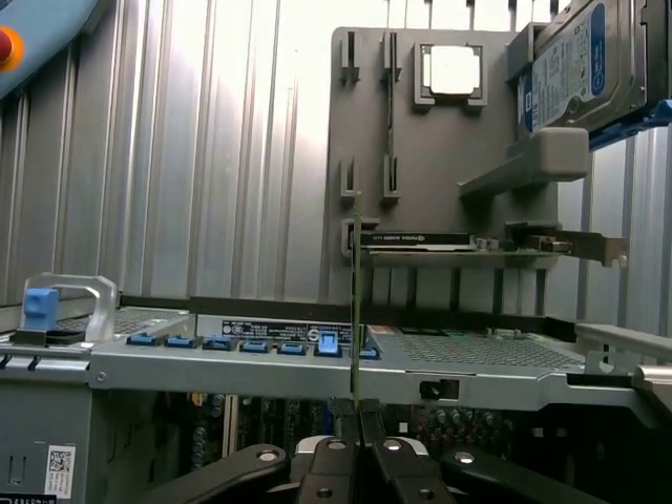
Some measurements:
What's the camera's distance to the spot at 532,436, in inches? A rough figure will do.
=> 14 inches
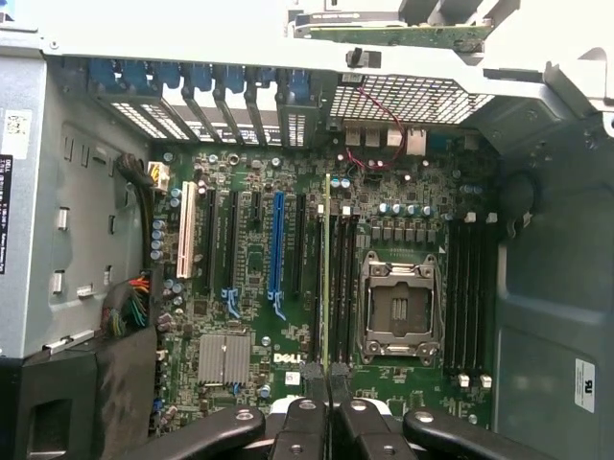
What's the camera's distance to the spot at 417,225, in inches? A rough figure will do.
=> 14 inches
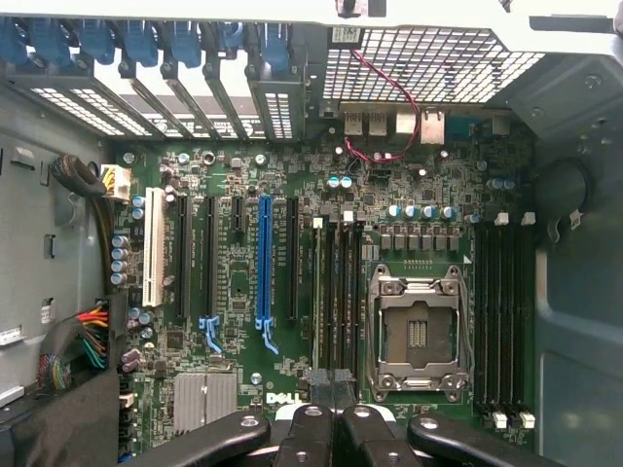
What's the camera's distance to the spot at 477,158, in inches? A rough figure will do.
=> 12 inches
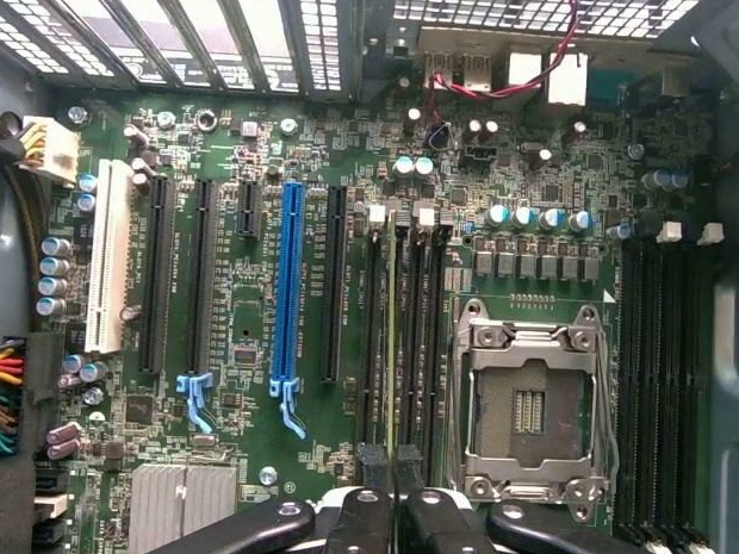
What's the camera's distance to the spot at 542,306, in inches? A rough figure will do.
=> 9 inches
